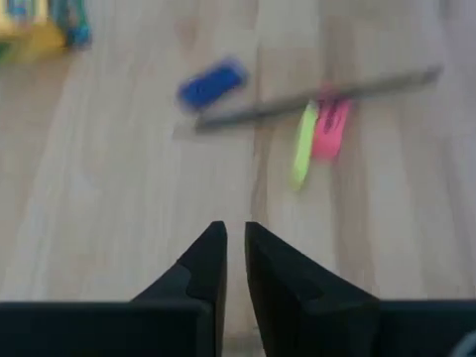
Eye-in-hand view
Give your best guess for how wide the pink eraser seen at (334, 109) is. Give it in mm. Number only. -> 16
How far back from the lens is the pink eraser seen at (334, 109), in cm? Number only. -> 20
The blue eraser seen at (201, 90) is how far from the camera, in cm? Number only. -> 21
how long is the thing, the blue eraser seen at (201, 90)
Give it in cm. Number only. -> 5
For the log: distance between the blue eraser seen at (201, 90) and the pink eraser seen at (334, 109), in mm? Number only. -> 87
